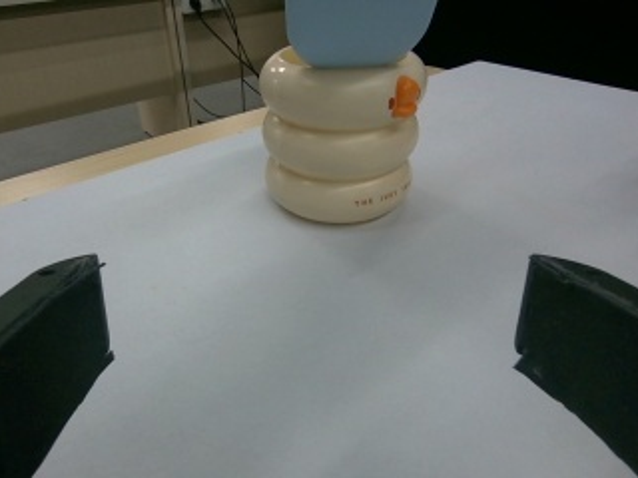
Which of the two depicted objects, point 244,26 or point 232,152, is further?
point 244,26

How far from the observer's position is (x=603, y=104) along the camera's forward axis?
51.2cm

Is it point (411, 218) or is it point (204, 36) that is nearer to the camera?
point (411, 218)

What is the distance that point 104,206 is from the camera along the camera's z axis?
315 mm

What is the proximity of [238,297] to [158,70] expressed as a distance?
5.208ft

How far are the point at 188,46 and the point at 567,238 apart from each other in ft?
5.284

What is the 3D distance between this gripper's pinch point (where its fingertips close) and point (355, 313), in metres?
0.124

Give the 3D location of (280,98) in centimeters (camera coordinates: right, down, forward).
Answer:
(-2.3, -8.2, 25.2)

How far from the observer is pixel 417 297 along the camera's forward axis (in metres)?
0.245

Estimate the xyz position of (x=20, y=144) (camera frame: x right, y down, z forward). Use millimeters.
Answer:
(-1412, -450, 1913)

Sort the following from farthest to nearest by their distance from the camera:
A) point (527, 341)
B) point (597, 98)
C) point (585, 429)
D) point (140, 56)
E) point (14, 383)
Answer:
point (140, 56), point (597, 98), point (585, 429), point (527, 341), point (14, 383)

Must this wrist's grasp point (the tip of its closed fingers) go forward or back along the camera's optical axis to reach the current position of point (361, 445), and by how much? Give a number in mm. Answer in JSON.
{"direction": "forward", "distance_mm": 59}

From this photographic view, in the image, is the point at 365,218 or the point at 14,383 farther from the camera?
the point at 365,218

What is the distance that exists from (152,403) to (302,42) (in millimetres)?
187

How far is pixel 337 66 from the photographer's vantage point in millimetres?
238

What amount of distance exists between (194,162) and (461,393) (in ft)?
0.939

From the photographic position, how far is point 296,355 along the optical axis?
20.8 cm

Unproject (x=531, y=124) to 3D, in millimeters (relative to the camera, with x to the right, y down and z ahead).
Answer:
(214, -116, 460)

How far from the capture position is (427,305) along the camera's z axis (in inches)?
9.45

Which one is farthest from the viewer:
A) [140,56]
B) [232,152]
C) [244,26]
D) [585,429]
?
[244,26]

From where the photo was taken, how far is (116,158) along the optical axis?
428 mm

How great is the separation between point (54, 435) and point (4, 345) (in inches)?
0.85

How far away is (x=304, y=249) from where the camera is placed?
27.6cm

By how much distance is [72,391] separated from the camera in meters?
0.075

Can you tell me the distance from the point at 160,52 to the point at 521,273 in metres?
1.618

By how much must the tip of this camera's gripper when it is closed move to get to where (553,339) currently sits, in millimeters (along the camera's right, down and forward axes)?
(46, 12, -27)

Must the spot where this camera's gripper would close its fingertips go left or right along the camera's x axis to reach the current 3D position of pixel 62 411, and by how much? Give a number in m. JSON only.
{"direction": "left", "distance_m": 0.044}
